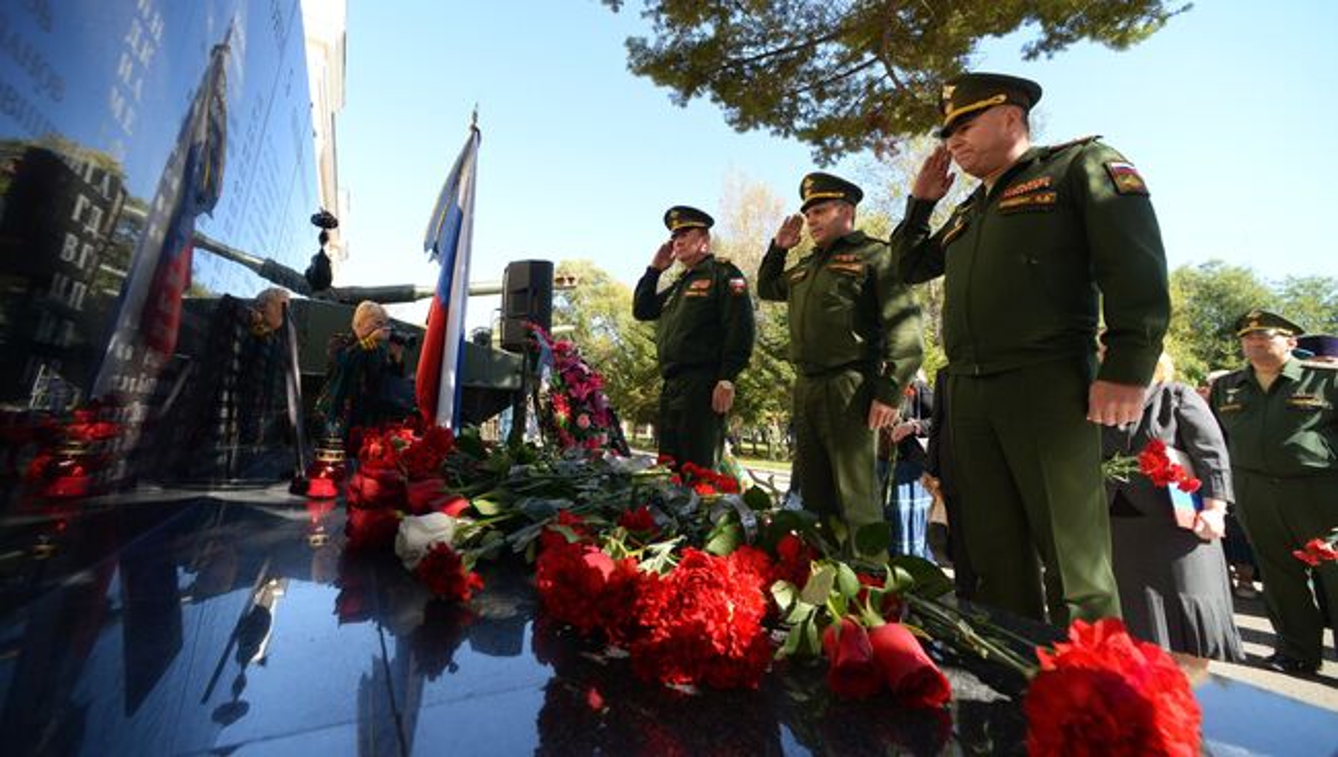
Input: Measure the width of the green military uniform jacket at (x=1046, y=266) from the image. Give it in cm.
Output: 59.5
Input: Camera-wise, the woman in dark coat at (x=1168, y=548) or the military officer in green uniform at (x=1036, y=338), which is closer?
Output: military officer in green uniform
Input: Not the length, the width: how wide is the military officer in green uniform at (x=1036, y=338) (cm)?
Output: 48.2
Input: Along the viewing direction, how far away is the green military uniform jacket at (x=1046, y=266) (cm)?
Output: 170.3
